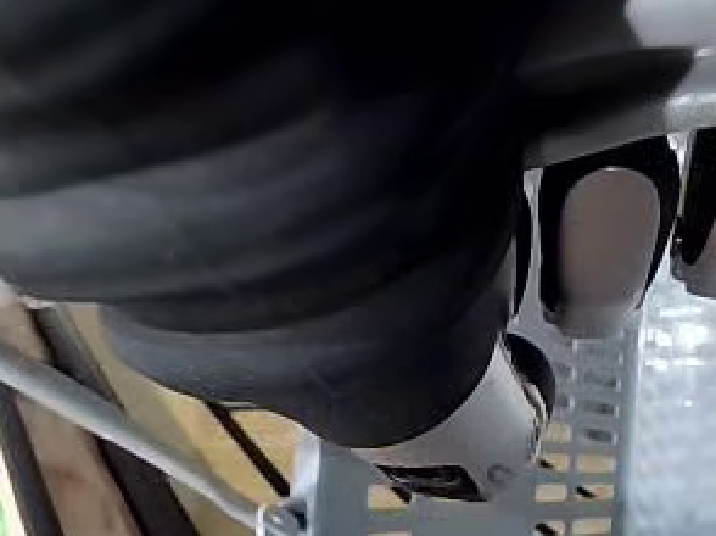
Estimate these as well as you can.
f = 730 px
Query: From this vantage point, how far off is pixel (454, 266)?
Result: 7 cm
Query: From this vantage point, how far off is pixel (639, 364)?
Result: 33 cm
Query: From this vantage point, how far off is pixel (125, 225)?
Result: 6 cm
